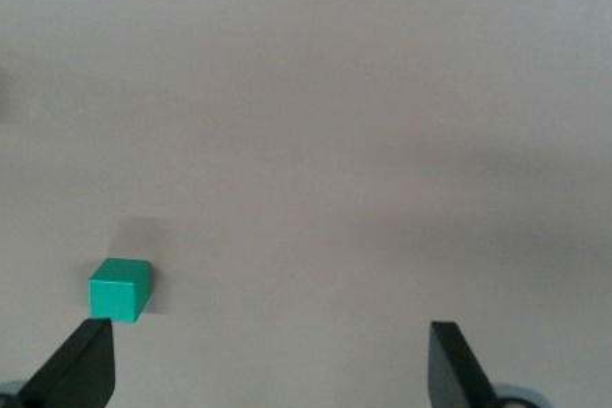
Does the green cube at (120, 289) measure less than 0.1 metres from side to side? yes
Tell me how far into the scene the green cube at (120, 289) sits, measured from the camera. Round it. 0.56 metres
